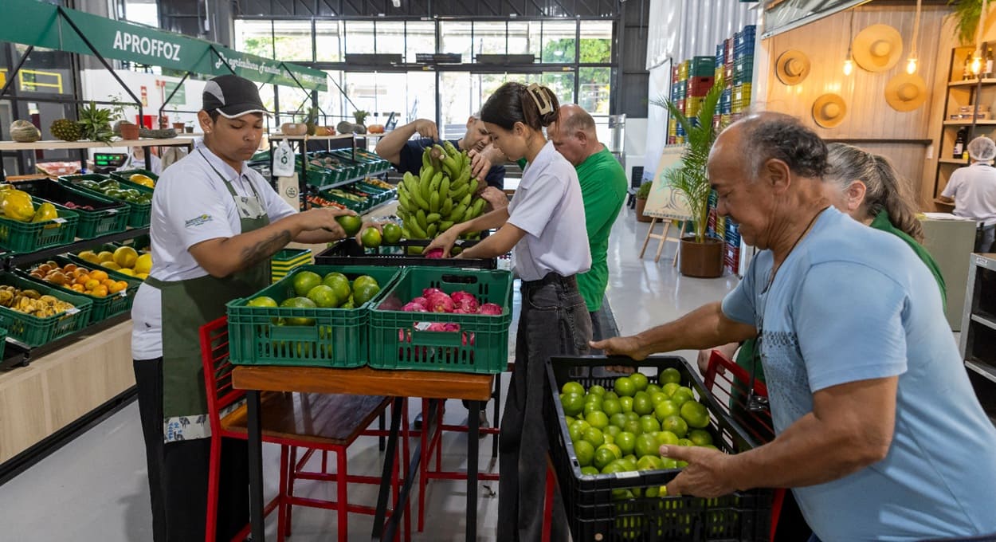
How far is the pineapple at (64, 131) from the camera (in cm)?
474.6
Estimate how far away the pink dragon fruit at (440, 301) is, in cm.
230.3
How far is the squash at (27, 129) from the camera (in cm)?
449.6
